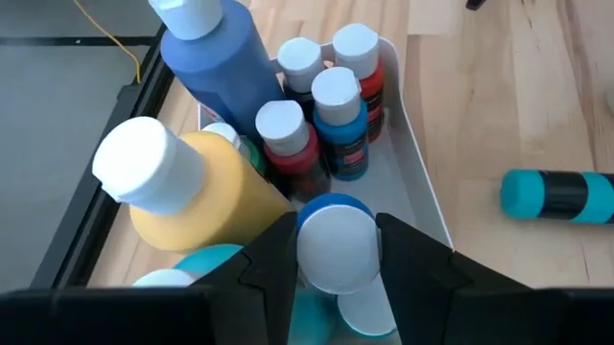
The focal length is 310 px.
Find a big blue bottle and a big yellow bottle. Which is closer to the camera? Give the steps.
Big blue bottle: pixel (225, 62), depth ≈ 14.8 cm
Big yellow bottle: pixel (192, 196), depth ≈ 10.6 cm
Comparison: 10.6 < 14.8
Closer: big yellow bottle
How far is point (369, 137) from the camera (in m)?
0.249
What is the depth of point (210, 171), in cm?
11.0
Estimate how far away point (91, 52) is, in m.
1.764
